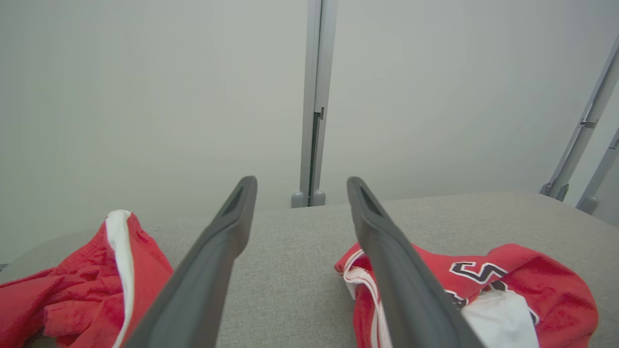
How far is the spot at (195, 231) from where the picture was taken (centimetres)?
38.6 centimetres.
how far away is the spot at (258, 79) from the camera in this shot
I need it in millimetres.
587 millimetres.
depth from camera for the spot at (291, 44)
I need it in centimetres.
57.2 centimetres.
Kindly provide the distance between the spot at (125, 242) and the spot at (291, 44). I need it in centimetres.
52.8 centimetres.
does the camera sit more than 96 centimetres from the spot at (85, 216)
No.
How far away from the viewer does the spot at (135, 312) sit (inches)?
7.1 inches.
